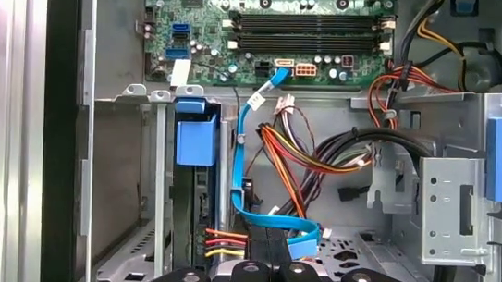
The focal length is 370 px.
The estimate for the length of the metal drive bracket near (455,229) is 6.1 centimeters.
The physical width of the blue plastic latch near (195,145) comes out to 2.3 centimeters.
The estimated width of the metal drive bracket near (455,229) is 3.7 centimeters.
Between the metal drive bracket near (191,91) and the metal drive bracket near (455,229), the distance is 17.1 centimeters.
